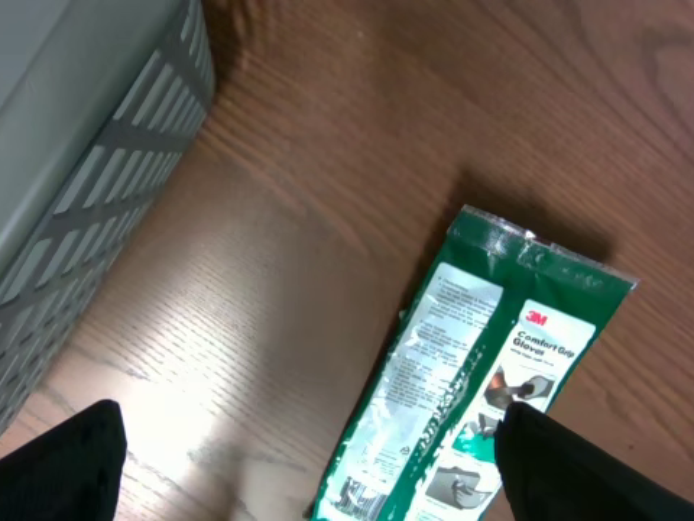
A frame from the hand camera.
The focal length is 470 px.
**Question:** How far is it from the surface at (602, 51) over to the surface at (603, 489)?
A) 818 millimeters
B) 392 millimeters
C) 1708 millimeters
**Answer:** B) 392 millimeters

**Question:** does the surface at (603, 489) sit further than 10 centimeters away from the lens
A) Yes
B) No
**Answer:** B) No

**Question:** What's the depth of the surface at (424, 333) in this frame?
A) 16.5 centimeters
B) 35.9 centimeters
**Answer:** B) 35.9 centimeters

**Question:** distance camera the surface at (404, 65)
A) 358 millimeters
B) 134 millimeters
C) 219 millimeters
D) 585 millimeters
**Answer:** A) 358 millimeters

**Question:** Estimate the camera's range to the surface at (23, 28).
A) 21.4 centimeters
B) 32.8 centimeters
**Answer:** B) 32.8 centimeters

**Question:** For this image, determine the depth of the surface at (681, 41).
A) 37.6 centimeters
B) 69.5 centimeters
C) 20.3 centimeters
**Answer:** A) 37.6 centimeters

